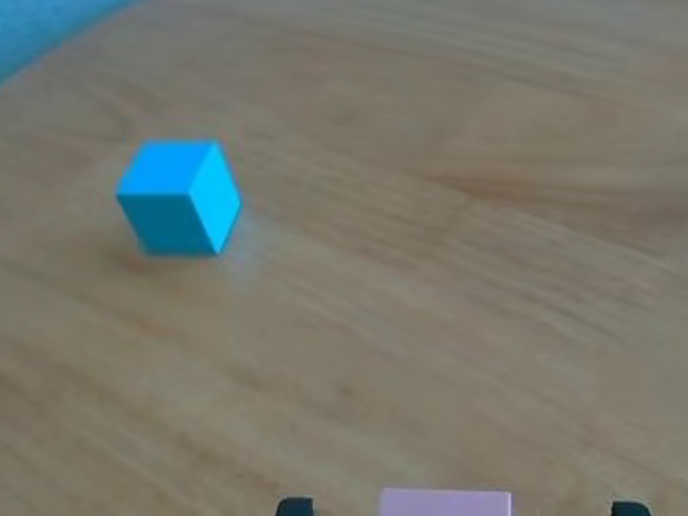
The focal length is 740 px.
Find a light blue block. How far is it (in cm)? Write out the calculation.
Pixel: (180, 196)
Edge pixels: (117, 198), (240, 198)
Apparent size = 240 − 117 = 123 px
Physical size ≈ 4.6 cm
Distance = focal length × physical size / apparent size = 740 × 4.6 / 123 = 27.7 cm
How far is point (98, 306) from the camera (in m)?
0.268
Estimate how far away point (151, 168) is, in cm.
26.7
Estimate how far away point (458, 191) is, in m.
0.284
